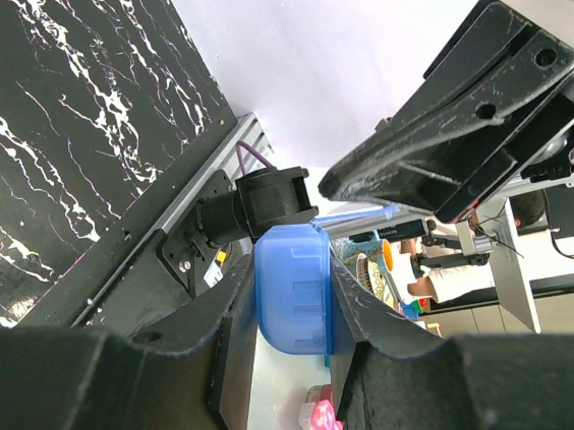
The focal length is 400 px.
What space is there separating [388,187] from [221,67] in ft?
1.97

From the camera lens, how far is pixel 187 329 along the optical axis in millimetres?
77

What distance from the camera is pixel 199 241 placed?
19.92 inches

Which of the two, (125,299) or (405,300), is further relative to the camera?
(405,300)

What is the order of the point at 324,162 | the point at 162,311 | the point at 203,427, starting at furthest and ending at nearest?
the point at 324,162 → the point at 162,311 → the point at 203,427

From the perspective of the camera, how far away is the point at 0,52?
33.7 cm

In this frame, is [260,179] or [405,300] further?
[405,300]

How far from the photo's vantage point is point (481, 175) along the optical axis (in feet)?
0.67

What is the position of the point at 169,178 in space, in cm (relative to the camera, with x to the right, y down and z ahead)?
(-14.7, -4.6, 49.8)

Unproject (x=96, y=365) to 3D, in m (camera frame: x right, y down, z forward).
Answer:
(-0.016, 0.012, 0.033)

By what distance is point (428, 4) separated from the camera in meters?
0.60

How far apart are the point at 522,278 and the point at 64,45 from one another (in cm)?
95.7

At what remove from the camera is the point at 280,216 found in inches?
17.40

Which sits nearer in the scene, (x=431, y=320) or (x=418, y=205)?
(x=418, y=205)

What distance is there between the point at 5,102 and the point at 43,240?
0.12 metres

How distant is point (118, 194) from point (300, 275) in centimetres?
34.7

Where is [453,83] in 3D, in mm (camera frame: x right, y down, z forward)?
(79, -63, 186)

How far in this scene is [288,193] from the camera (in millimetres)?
448

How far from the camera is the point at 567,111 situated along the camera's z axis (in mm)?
185

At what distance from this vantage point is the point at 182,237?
0.48 m

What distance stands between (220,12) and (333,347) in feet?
2.24

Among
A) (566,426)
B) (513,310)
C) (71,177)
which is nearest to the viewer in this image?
(566,426)

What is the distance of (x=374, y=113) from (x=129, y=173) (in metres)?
0.47
